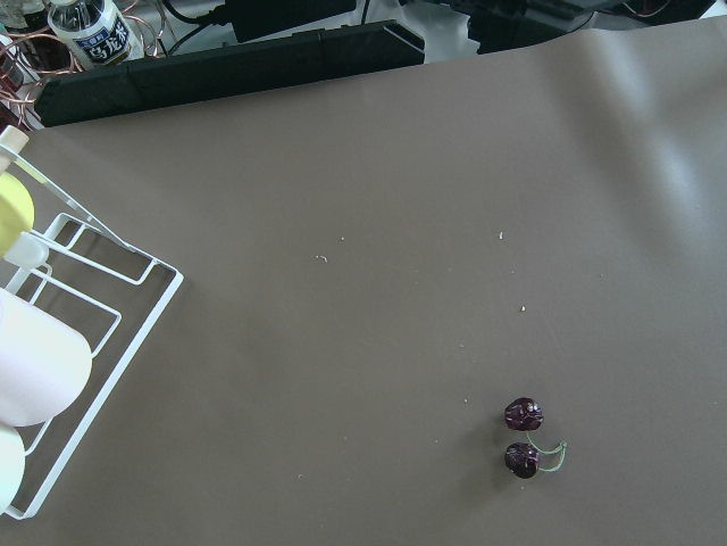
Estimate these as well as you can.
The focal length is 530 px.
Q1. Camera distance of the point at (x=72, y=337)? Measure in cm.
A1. The depth is 35.9 centimetres.

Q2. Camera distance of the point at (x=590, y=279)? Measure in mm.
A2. Somewhere near 476 millimetres.

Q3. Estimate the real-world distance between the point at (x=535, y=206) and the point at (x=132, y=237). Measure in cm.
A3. My estimate is 37.8 centimetres.

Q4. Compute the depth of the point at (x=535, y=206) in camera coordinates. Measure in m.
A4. 0.499 metres from the camera.

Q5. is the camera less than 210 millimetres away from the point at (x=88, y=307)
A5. No

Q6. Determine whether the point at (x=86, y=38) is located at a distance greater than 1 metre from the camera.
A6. No

